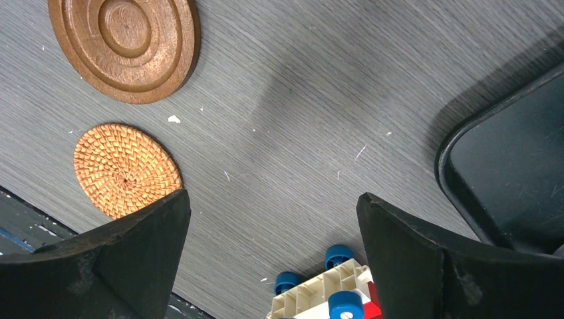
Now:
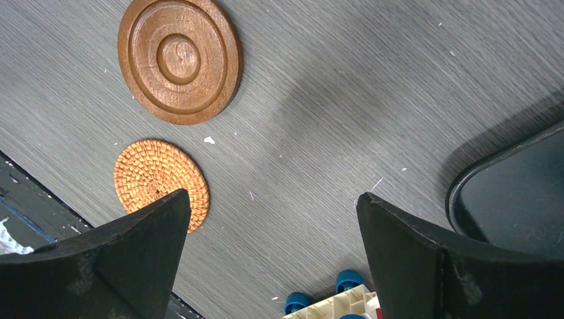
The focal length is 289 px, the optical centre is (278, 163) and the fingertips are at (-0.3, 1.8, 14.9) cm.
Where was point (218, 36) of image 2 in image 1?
out of view
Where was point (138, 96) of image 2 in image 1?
[85, 74]
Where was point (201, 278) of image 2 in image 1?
[185, 266]
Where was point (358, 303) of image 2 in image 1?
[349, 278]
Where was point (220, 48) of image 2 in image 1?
[171, 10]
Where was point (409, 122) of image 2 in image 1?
[391, 80]
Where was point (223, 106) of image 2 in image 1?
[183, 78]
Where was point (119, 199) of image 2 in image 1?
[85, 192]
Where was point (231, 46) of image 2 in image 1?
[183, 7]
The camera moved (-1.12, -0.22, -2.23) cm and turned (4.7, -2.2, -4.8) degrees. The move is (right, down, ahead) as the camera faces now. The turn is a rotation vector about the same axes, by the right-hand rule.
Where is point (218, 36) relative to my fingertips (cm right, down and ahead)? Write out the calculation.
Match in image 1: out of view, so can't triangulate
Depth ≈ 22.2 cm
Right of the camera ≈ -4.7 cm
Down from the camera ≈ -9.9 cm
Offset = (right, down, depth) - fingertips = (-4.7, -9.9, 22.2) - (-0.3, 1.8, 14.9) = (-4.4, -11.7, 7.3) cm
Would the fingertips close on that exact spot? no
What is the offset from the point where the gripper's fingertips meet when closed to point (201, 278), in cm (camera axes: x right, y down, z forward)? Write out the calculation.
Match in image 1: (185, 266)
Lens distortion: small
Corrected for the turn = (185, 266) rotated by (-4.7, 2.2, 4.8) degrees = (185, 284)
Shift in x = 185 - 201 = -16 px
Pixels from centre = 185 - 278 = -93 px
Depth = (focal length * move right - pixels from centre * move ahead) / shift = (289 * (-1.12) - (-93) * (-2.23)) / (-16) = (-323.68 - 207.39) / (-16) = -531.07 / (-16) = 33.2 cm
Right of the camera = (x - centre x) * depth / focal length = (201 - 278) * 33.2 / 289 = -8.8 cm
Down from the camera = (y - centre y) * depth / focal length = (278 - 163) * 33.2 / 289 = 13.2 cm
Offset = (right, down, depth) - fingertips = (-8.8, 13.2, 33.2) - (-0.3, 1.8, 14.9) = (-8.5, 11.4, 18.3) cm
Would the fingertips close on that exact spot? no
